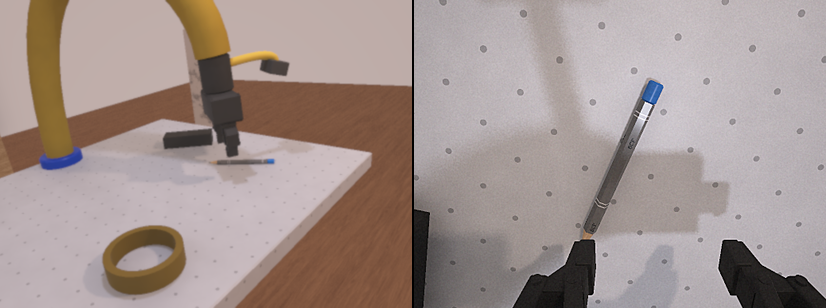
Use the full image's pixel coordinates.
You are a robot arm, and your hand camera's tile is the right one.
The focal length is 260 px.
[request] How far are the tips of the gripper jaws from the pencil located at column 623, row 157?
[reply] Roughly 0.057 metres.
